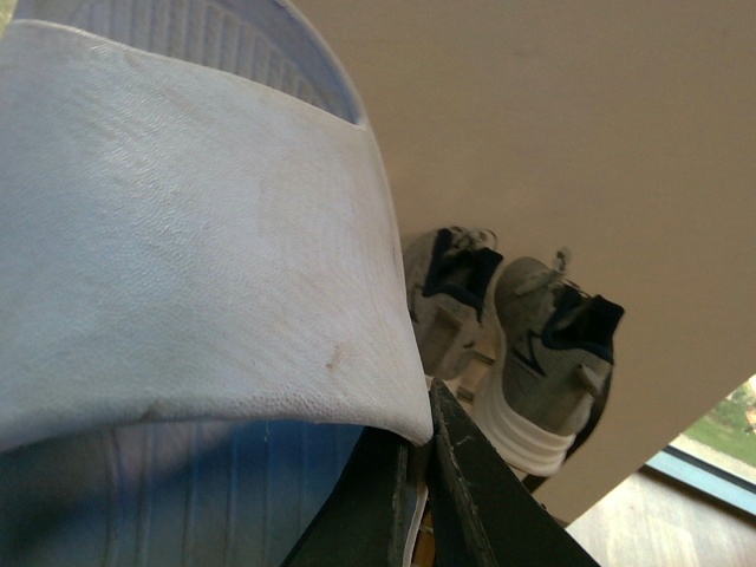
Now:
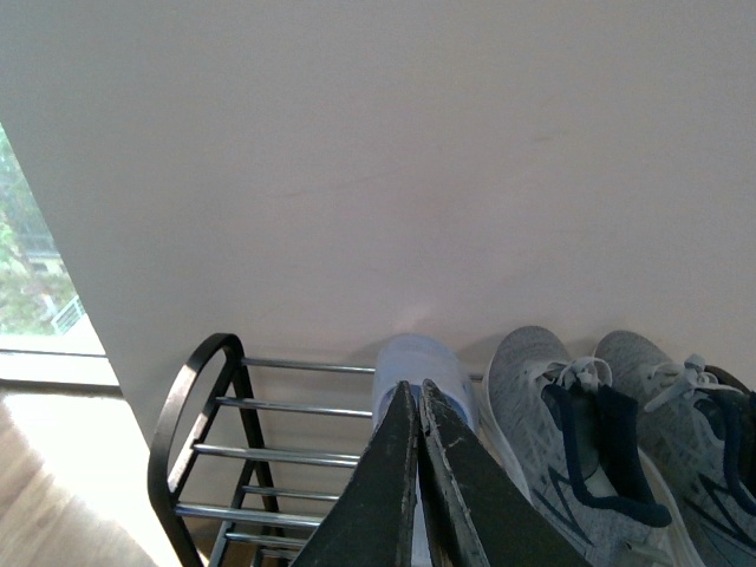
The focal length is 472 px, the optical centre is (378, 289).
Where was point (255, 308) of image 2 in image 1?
hidden
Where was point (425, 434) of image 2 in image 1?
on the gripper
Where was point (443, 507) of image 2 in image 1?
on the gripper
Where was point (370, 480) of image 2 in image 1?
on the gripper
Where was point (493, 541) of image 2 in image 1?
on the gripper
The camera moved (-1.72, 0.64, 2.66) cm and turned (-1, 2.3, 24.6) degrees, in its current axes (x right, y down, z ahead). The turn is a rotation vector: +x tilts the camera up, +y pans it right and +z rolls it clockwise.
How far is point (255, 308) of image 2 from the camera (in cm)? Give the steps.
Same point in image 1: hidden, so can't triangulate
Depth by eye ≈ 52.1 cm
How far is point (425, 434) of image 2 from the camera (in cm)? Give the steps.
Same point in image 1: it moves with the camera, so can't triangulate
Depth by eye ≈ 8.2 cm
